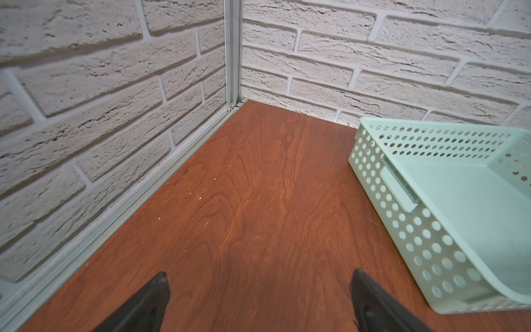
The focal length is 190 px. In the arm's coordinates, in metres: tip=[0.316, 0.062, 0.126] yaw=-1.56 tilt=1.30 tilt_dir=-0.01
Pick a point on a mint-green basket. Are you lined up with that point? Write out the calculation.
Mint-green basket: pixel (445, 176)
Going straight down, the gripper lands at: (250, 326)
Offset right in the picture ≈ 0.352 m
Offset up in the picture ≈ 0.210 m
Picture right, in the arm's axes = (cos(yaw), sin(yaw)) = (cos(-1.56), sin(-1.56)) = (0.011, -1.000)
Picture up, in the arm's axes = (-sin(yaw), cos(yaw)) = (1.000, 0.011)
Move = offset right × picture right + offset up × picture up = 0.352 × (0.011, -1.000) + 0.210 × (1.000, 0.011) = (0.214, -0.350) m
Target = tip + move = (0.316, 0.062) + (0.214, -0.350) = (0.530, -0.288) m
Distance to move = √(0.214² + (-0.350)²) = 0.410 m
Lined up (within 0.02 m)? 0.410 ≥ 0.02, so no
